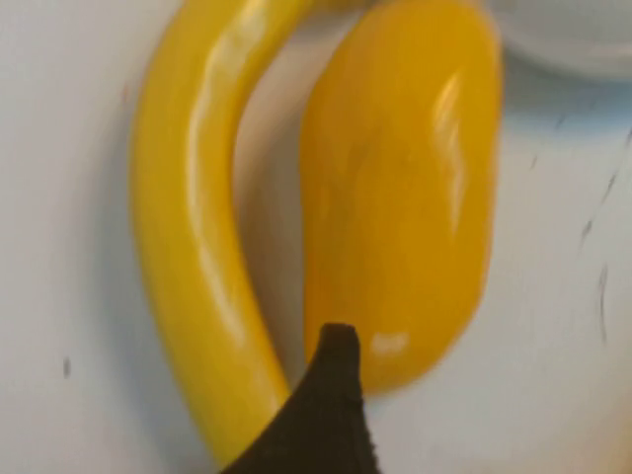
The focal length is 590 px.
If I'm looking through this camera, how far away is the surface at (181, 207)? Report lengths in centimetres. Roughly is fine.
The camera sees the surface at (181, 207) at a depth of 20 centimetres.
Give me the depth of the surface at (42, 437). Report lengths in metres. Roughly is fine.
In this image, the depth of the surface at (42, 437) is roughly 0.25 metres.
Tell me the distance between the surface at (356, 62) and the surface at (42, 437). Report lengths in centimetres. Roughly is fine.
The 3D distance between the surface at (356, 62) and the surface at (42, 437) comes to 19 centimetres.
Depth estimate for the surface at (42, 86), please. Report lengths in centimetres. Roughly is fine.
From where the picture was taken, the surface at (42, 86) is about 25 centimetres away.
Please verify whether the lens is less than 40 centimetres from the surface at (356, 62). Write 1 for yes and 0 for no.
1
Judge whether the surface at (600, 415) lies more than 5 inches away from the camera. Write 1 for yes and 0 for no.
1
